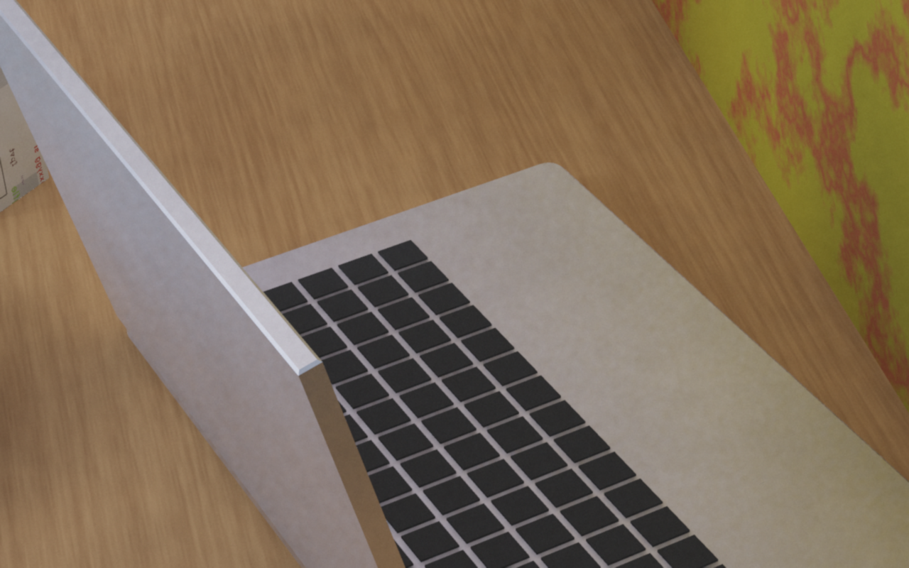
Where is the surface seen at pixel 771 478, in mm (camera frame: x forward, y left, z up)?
(972, -119, -73)

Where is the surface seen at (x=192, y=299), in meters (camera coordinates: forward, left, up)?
(0.857, 0.087, -0.005)

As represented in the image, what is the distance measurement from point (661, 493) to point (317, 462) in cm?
21.5

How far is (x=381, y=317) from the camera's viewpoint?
3.520 ft

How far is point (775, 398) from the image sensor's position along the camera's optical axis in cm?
101.2

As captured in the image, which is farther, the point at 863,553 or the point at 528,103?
the point at 528,103

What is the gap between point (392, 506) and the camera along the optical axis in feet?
3.189

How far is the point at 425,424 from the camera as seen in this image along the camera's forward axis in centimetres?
101.1

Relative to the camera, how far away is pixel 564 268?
1093mm

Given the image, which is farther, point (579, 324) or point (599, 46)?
point (599, 46)

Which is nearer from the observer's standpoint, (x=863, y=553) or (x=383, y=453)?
(x=863, y=553)

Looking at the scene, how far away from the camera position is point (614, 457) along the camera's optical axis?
98.7 cm

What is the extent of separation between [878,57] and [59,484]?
1.173ft

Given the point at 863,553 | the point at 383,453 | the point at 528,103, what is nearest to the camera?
the point at 863,553

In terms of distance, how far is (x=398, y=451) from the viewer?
3.276 feet

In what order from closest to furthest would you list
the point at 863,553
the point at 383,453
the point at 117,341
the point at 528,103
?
the point at 863,553 < the point at 383,453 < the point at 117,341 < the point at 528,103

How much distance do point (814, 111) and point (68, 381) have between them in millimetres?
328

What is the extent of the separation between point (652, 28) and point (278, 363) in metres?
0.556

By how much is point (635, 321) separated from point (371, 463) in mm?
135

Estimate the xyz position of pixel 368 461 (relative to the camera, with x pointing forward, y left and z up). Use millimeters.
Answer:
(995, 33, -68)

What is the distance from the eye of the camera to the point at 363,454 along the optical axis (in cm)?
99.9

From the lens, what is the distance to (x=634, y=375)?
40.52 inches

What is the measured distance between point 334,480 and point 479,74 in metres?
0.498
